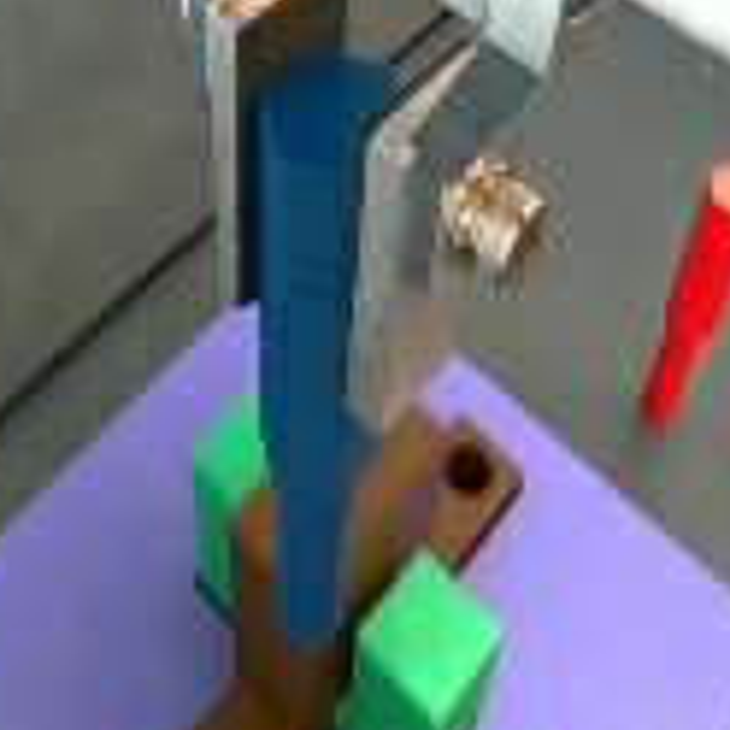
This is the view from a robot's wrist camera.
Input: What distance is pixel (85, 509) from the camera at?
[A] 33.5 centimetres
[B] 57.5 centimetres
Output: A
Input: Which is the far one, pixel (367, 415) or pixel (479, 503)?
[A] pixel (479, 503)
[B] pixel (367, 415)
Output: A
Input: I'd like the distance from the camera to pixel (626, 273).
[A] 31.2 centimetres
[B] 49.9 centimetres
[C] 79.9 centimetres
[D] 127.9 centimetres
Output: B
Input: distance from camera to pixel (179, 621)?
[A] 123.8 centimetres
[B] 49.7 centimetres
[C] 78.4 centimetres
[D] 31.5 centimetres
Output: D
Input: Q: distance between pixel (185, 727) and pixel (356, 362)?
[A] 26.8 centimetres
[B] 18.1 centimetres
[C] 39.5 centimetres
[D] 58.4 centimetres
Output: B
